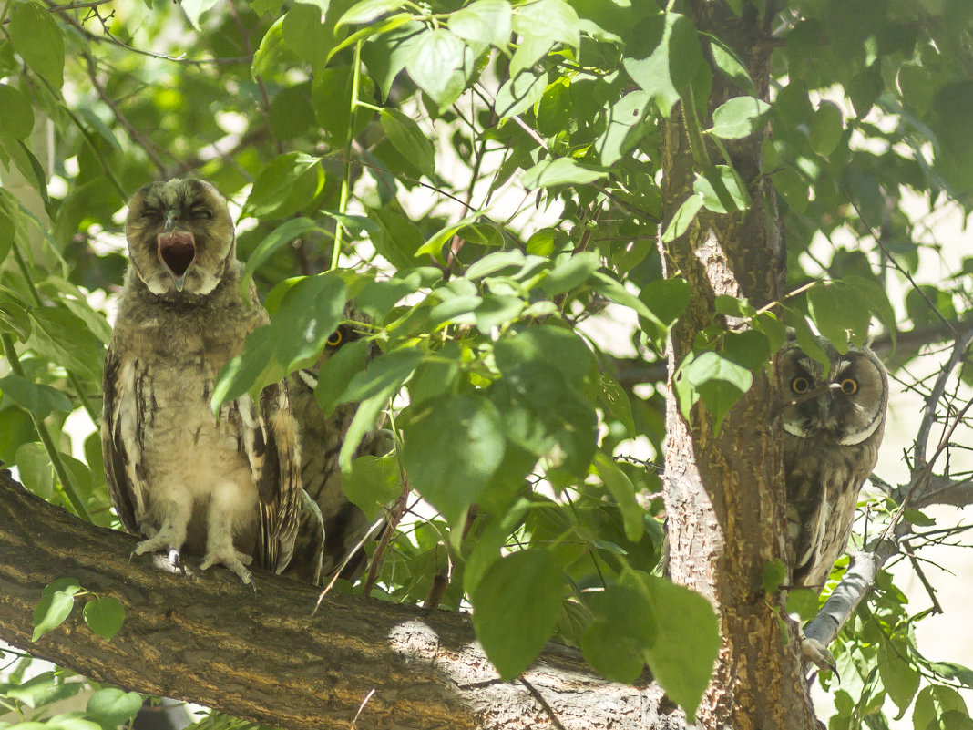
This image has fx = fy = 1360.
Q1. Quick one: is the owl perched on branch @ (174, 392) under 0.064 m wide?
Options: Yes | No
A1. No

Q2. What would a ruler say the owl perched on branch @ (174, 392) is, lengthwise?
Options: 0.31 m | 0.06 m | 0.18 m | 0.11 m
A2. 0.31 m

